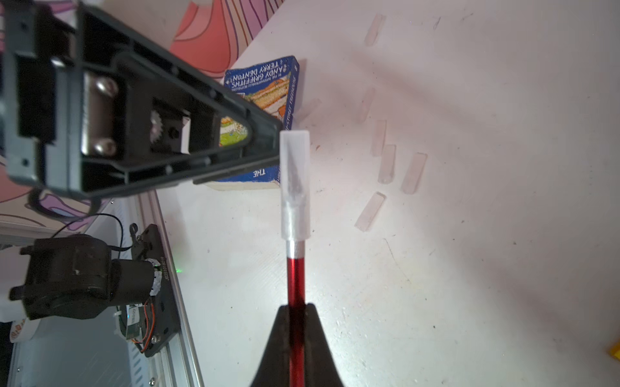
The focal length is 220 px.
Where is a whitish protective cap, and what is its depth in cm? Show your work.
Position in the image: (294, 139)
Edges: (294, 130), (295, 240)
Span in pixels = sqrt((295 - 294)^2 + (240 - 130)^2) = 110 px
Physical span: about 3.8 cm
Depth = focal length * physical span / span in pixels = 220 * 3.8 / 110 = 7.6 cm
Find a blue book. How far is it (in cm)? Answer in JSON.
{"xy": [265, 82], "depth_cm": 34.7}
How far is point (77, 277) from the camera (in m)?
0.261
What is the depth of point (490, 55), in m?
0.228
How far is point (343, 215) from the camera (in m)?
0.252
